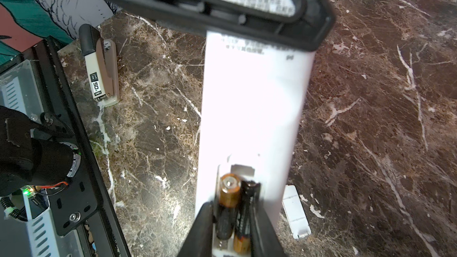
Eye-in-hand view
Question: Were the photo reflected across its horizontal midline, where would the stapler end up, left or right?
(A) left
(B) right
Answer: A

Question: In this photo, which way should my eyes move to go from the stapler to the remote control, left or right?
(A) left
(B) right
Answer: B

